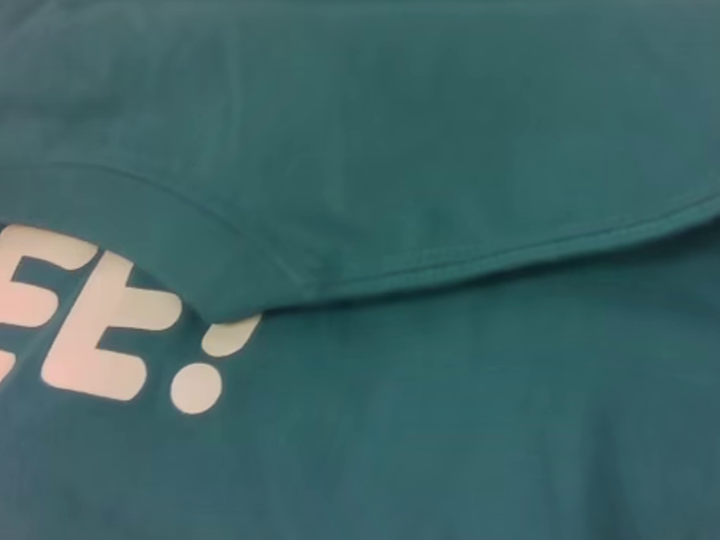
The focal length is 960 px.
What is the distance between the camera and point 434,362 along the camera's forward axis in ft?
0.806

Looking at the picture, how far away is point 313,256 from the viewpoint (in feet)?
0.881

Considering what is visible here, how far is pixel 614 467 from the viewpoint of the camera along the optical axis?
21.8cm

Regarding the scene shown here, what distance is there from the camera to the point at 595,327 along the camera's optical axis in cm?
24.0

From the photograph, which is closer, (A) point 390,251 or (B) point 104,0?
(A) point 390,251

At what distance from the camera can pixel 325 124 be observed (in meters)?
0.284

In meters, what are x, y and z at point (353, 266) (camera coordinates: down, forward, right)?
(-0.001, 0.264, -0.002)

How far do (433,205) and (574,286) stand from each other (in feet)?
0.147

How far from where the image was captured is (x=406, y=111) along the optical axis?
27.8 cm

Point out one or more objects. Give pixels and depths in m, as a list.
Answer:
- lettering (77, 337): 0.279 m

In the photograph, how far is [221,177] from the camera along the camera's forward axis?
0.292 meters

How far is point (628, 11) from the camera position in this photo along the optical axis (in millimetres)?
271

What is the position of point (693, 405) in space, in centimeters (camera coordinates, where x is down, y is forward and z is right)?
(3.2, 22.1, 7.8)

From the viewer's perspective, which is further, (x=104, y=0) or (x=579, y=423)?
(x=104, y=0)

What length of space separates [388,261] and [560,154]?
54 mm

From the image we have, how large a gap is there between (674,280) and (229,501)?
124 mm

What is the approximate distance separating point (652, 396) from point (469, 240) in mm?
63

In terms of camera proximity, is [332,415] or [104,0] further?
[104,0]
